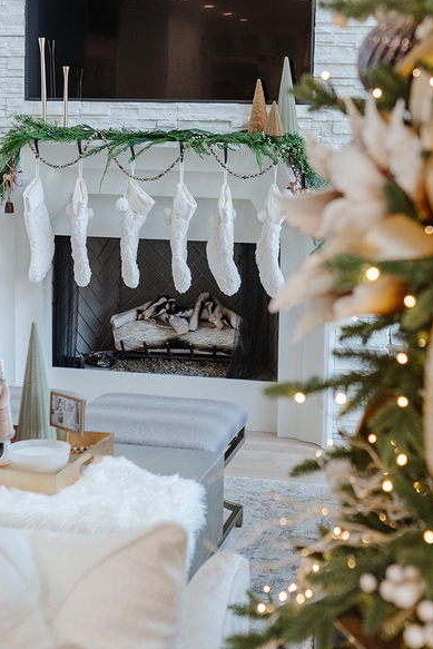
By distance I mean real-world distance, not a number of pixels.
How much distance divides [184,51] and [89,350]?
146cm

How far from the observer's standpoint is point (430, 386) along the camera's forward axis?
2.12 ft

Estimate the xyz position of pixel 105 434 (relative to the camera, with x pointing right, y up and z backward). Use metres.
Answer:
(-0.29, -0.29, -2.45)

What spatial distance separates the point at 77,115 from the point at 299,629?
364 centimetres

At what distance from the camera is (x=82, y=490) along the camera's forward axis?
2.07 meters

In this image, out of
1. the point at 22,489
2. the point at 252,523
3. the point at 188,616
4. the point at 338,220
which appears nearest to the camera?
the point at 338,220

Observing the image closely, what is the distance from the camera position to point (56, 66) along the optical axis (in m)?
4.14

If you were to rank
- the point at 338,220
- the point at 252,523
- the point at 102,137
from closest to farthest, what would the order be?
the point at 338,220 < the point at 252,523 < the point at 102,137

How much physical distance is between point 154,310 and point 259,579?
1863 mm

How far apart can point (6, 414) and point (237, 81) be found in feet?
7.18

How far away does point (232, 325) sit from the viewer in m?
4.20

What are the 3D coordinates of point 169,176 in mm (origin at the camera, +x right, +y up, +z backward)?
(-204, 648, -4016)

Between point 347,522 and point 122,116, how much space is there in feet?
11.4

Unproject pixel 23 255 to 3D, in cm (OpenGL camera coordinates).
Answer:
(-89, 32, -426)

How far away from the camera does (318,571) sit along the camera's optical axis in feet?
2.58

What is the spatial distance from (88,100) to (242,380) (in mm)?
1435

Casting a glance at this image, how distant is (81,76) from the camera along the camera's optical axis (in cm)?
413

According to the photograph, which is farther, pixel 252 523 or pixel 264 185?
pixel 264 185

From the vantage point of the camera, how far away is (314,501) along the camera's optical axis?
3395mm

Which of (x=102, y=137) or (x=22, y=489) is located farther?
(x=102, y=137)

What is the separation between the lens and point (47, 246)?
162 inches

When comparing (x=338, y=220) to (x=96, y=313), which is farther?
(x=96, y=313)

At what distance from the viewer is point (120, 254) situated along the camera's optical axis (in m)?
4.17
